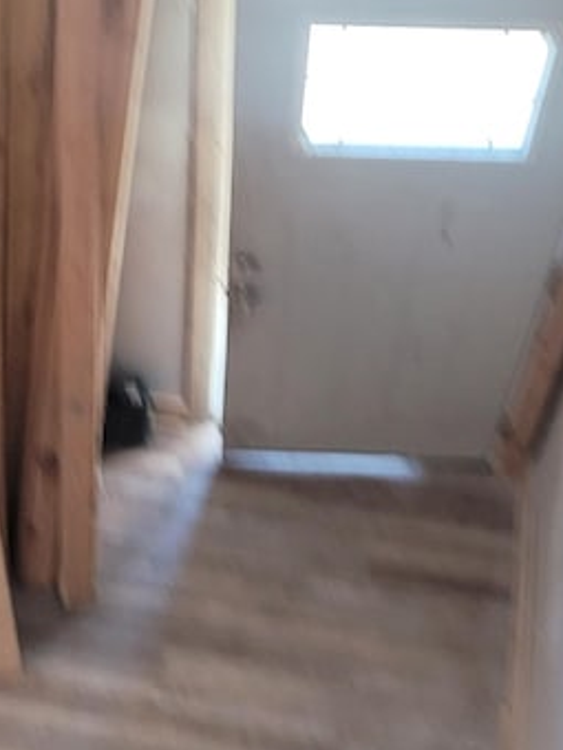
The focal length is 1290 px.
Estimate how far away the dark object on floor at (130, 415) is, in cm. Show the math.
Opposite edges: (120, 365), (117, 454)
Actual span ~ 21.0 cm
Span in the image = sqrt((120 - 117)**2 + (454 - 365)**2) = 89 px
Distance = focal length * actual span / span in the image = 1290 * 21.0 / 89 = 304.4 cm
